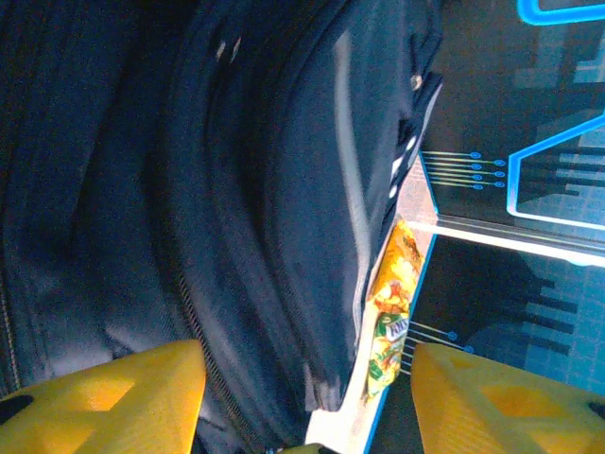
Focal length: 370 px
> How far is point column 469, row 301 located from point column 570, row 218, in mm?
263 millimetres
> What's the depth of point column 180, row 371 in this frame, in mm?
78 millimetres
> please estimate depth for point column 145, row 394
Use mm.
65 millimetres
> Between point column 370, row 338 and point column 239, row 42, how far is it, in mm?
571 millimetres
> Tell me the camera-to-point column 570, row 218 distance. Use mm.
712 millimetres
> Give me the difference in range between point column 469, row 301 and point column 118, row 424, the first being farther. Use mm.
774 millimetres
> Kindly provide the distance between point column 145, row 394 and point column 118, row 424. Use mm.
8 millimetres
